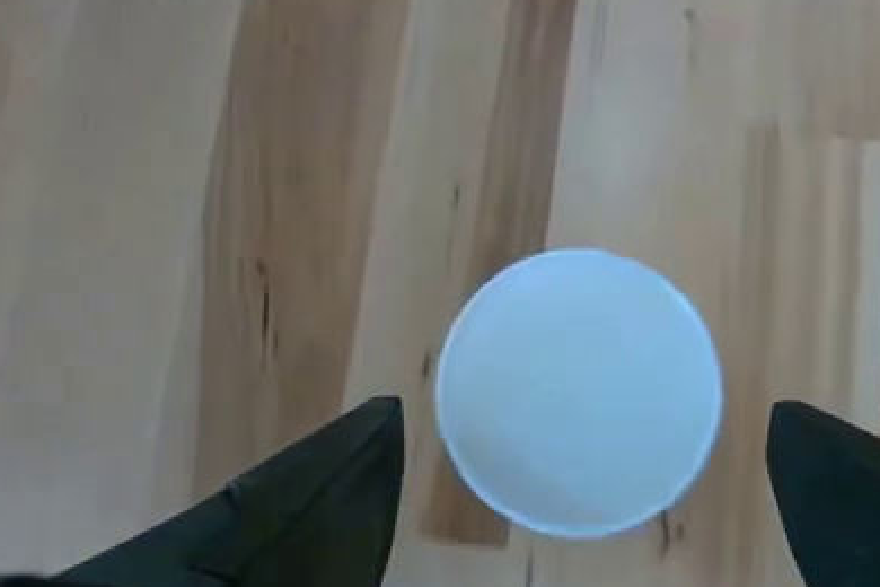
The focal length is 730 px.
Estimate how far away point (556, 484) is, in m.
0.11
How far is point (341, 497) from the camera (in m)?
0.08
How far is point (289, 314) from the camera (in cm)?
18.1
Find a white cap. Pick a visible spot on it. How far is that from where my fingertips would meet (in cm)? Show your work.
Where the fingertips would meet: pixel (602, 436), depth ≈ 11.0 cm
White cap: pixel (578, 380), depth ≈ 11.3 cm
Ahead = object depth - fingertip depth = 11.3 - 11.0 = 0.3 cm
Right of the fingertips ≈ -0.3 cm
Down from the fingertips ≈ -0.8 cm
Total distance = √(ahead² + right² + down²) = √(0.3² + (-0.3)² + (-0.8)²) = 0.9 cm
